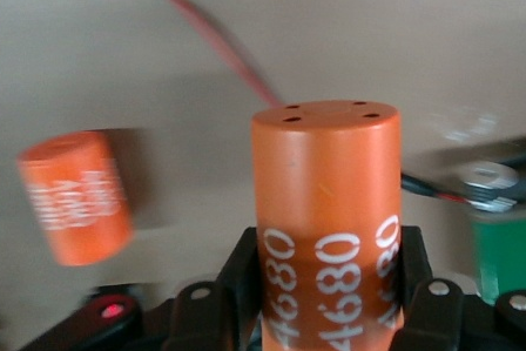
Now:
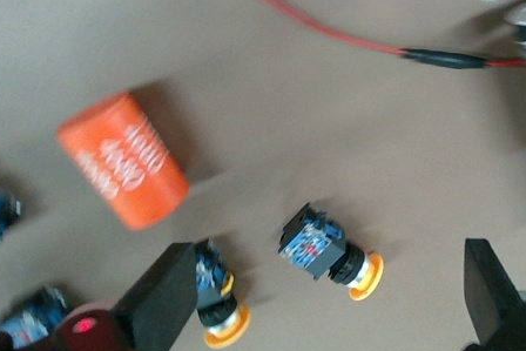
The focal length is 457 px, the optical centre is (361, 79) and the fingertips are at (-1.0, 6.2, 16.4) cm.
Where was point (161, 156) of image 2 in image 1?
[115, 204]
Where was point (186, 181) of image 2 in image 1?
[131, 228]
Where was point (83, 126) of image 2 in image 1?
[46, 162]
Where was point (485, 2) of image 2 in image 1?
[451, 140]
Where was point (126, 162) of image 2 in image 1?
[77, 204]
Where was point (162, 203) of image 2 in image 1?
[101, 248]
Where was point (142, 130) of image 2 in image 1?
[105, 177]
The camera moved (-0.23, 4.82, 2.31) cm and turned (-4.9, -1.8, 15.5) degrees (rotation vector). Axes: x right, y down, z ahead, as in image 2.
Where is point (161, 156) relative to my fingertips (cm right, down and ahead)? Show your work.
In image 1: (115, 204)
Lens distortion: small
With the camera's turn undone = (115, 204) rotated by (4.9, 1.8, -15.5) degrees = (174, 218)
Shift in y = 218 − 156 = 62 px
Pixels from centre = 218 − 79 = 139 px
Depth = (focal length × move down − pixels from centre × move ahead) / shift = (457 × 4.82 − 139 × 2.31) / 62 = (2202.74 − 321.09) / 62 = 1881.65 / 62 = 30.3 cm
Right of the camera ≈ -13.4 cm
Down from the camera ≈ 5.2 cm
From the fingertips = (right, down, depth) − fingertips = (-13.4, 5.2, 30.3) − (-1.0, 6.2, 16.4) = (-12.4, -1.0, 13.9) cm
Between the fingers? no
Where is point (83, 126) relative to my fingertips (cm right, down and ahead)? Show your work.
In image 1: (46, 162)
Lens distortion: small
With the camera's turn undone = (46, 162) rotated by (4.9, 1.8, -15.5) degrees = (99, 197)
Shift in y = 197 − 126 = 71 px
Pixels from centre = 197 − 79 = 118 px
Depth = (focal length × move down − pixels from centre × move ahead) / shift = (457 × 4.82 − 118 × 2.31) / 71 = (2202.74 − 272.58) / 71 = 1930.16 / 71 = 27.2 cm
Right of the camera ≈ -16.7 cm
Down from the camera ≈ 2.8 cm
From the fingertips = (right, down, depth) − fingertips = (-16.7, 2.8, 27.2) − (-1.0, 6.2, 16.4) = (-15.7, -3.4, 10.8) cm
Between the fingers? no
